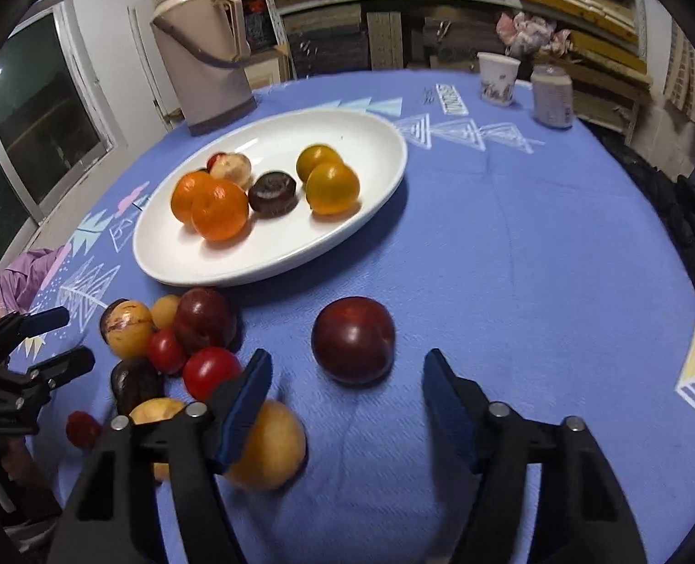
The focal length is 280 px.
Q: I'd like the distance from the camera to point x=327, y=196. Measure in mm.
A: Point x=327, y=196 sits about 182 mm away.
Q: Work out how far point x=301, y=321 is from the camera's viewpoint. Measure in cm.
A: 16.2 cm from the camera.
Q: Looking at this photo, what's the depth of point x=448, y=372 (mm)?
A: I'd estimate 93 mm.
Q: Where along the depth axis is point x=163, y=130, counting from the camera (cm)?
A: I'd say 117.5 cm.
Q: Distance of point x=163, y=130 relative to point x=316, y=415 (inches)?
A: They're about 68.6 in apart.
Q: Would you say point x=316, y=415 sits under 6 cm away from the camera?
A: No.
